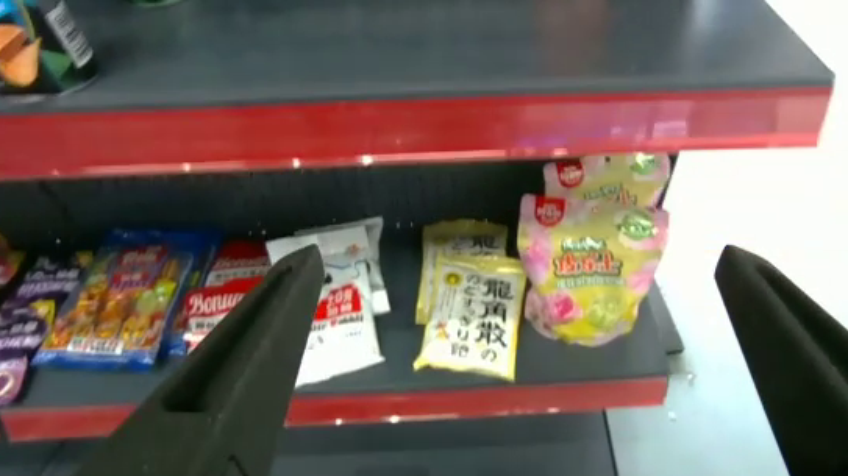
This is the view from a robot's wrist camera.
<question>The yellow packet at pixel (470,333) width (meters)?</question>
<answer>0.118 meters</answer>
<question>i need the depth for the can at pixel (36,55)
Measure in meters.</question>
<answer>0.322 meters</answer>
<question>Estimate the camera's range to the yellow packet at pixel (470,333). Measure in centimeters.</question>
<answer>68.9 centimeters</answer>
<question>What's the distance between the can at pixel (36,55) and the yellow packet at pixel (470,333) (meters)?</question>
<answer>0.501 meters</answer>
